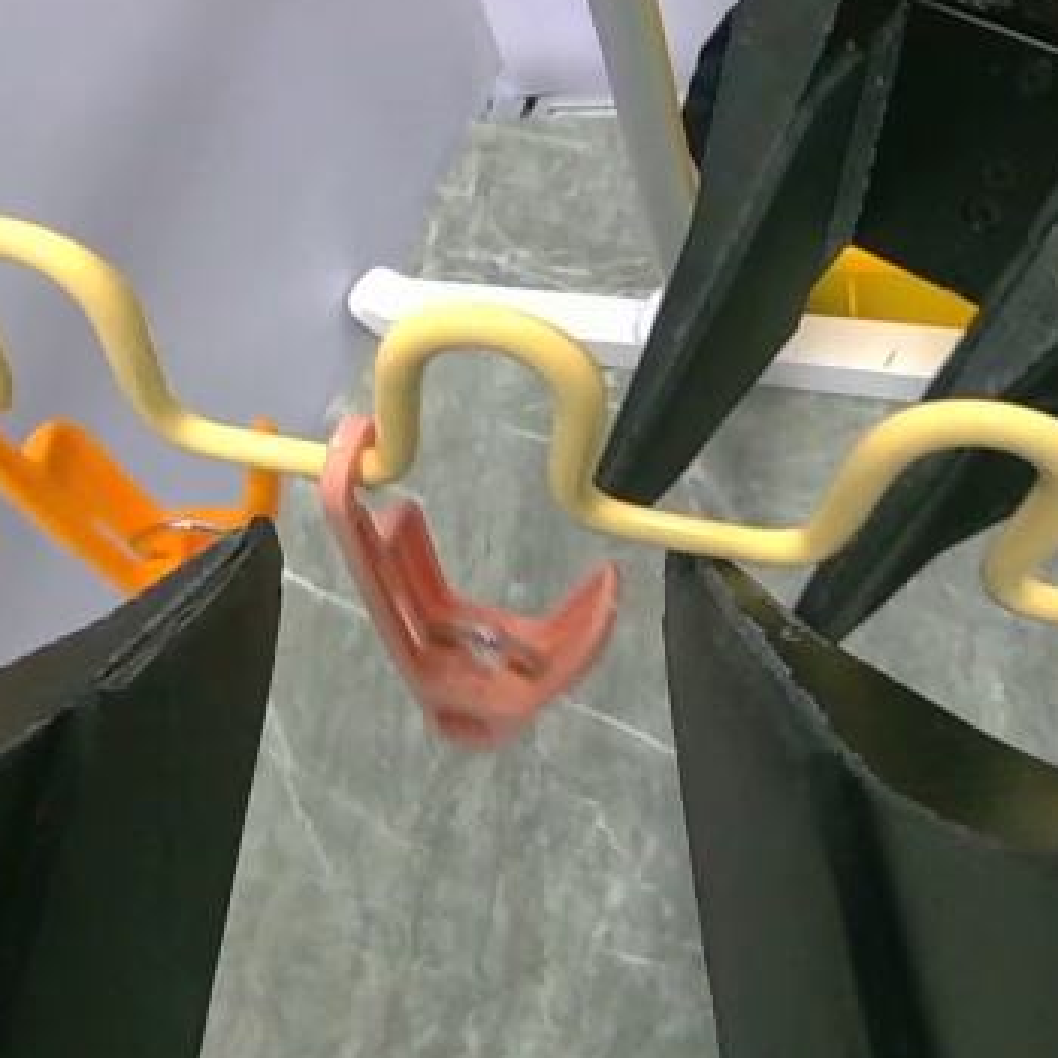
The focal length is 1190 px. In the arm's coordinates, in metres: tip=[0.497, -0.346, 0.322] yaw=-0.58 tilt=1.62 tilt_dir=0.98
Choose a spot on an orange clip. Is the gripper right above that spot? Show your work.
Orange clip: pixel (167, 536)
Spot straight below the gripper: (468, 562)
Error right in the image ≈ -0.045 m
Error up in the image ≈ 0.011 m
Image right, in the arm's axes = (cos(yaw), sin(yaw)) = (cos(-0.58), sin(-0.58)) = (0.836, -0.548)
Image up, in the arm's axes = (-sin(yaw), cos(yaw)) = (0.548, 0.836)
Move = error right * image right + error up * image up = -0.045 * (0.836, -0.548) + 0.011 * (0.548, 0.836) = (-0.032, 0.034) m
Target = tip + move = (0.497, -0.346) + (-0.032, 0.034) = (0.465, -0.312) m
Distance to move = sqrt((-0.032)^2 + 0.034^2) = 0.047 m
Lined up (within 0.02 m)? 0.047 >= 0.02, so no
